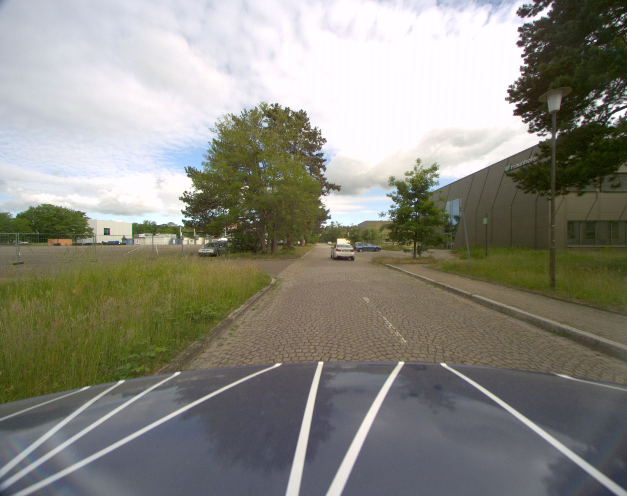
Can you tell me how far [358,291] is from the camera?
800cm

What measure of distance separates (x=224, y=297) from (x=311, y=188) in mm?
14696

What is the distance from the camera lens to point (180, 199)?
26677mm

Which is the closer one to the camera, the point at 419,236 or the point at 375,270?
the point at 375,270

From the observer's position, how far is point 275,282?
10.6 metres

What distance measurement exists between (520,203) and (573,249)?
567cm

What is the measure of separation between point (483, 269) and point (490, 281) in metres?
1.58

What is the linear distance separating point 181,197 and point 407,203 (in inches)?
935

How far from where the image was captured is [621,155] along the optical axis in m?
7.11

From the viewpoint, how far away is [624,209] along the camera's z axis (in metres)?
19.2

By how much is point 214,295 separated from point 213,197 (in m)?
20.8

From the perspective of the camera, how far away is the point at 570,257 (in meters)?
15.9

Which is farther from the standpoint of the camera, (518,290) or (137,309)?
(518,290)

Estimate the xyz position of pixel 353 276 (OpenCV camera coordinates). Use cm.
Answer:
(189, 134, 1115)

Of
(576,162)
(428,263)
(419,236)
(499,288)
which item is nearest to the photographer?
(499,288)

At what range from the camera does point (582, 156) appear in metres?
9.96

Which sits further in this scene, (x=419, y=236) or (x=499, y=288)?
(x=419, y=236)

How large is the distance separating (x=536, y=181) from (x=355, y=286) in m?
9.76

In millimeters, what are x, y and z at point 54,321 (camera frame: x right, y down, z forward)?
(-3522, 992, 3385)

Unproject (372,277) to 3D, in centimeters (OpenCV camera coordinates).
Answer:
(282, 138, 1127)

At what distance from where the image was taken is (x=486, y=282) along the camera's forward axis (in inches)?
330

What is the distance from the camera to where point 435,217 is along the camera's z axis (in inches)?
630

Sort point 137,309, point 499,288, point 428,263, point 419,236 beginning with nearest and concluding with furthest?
point 137,309 < point 499,288 < point 428,263 < point 419,236
